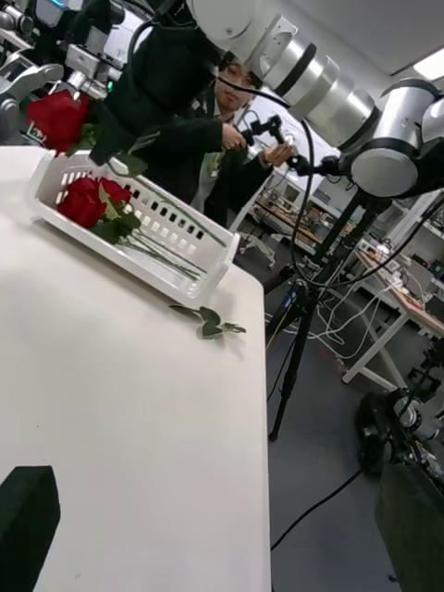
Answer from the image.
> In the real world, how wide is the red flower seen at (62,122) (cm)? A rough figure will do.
Approx. 7 centimeters.
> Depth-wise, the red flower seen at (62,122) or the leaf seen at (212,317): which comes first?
The red flower.
